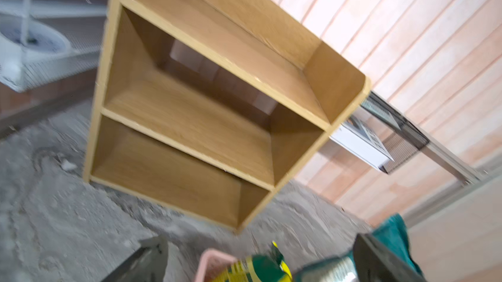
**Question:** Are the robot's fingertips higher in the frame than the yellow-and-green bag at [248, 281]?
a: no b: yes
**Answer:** b

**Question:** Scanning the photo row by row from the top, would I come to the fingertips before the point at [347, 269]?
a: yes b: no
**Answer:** a

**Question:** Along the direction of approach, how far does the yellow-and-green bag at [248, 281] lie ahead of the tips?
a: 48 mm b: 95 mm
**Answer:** b

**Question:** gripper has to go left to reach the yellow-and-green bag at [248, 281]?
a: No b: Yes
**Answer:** b

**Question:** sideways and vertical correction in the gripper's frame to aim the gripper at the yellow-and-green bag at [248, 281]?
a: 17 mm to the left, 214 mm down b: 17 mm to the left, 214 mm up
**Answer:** a

